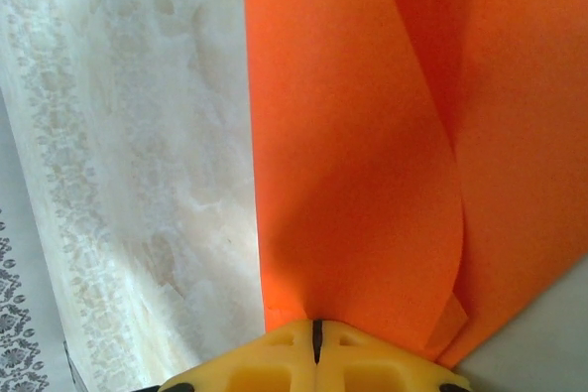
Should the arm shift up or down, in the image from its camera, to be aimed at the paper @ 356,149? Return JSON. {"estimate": "up"}
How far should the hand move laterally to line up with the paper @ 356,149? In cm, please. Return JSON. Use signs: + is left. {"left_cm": -0.7}
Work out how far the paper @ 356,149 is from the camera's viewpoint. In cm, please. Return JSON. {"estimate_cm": 7.4}
